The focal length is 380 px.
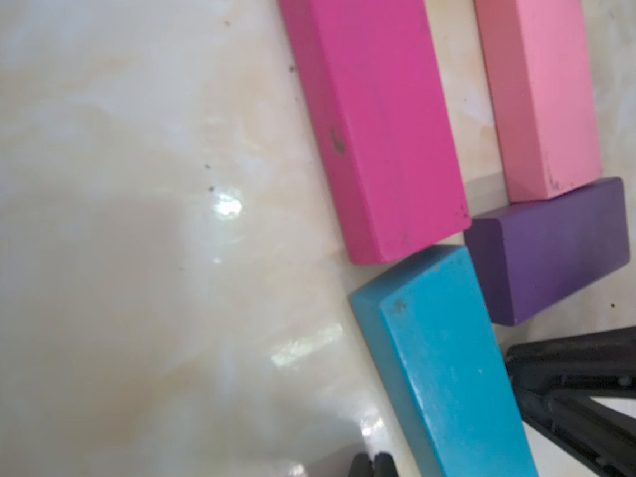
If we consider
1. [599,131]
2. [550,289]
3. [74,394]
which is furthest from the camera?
[599,131]

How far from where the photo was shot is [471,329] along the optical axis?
86 mm

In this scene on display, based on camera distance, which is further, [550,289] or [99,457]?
[550,289]

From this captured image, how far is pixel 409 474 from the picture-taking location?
0.322 feet

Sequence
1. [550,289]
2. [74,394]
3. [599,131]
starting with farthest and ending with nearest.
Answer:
1. [599,131]
2. [550,289]
3. [74,394]

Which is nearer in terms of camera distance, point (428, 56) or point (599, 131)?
point (428, 56)

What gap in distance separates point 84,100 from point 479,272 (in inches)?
3.69

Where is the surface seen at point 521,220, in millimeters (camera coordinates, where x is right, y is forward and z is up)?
(55, 94, 5)

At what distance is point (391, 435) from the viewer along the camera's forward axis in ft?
0.32

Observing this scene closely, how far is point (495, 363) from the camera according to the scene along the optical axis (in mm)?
88

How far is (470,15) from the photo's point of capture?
4.20 inches

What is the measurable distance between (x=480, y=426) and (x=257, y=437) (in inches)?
2.11

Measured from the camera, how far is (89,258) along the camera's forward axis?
7.4cm

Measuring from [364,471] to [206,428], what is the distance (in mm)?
36

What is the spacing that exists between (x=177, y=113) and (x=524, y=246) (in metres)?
0.09

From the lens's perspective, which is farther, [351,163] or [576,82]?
[576,82]

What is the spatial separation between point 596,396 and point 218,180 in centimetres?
10.5

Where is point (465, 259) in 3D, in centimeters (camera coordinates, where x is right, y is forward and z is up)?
(3.6, 8.6, -0.5)

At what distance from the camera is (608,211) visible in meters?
0.11

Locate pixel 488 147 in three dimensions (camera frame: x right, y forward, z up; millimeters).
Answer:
(52, 109, 26)

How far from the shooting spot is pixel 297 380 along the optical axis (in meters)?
0.09

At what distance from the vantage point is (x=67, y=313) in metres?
0.07
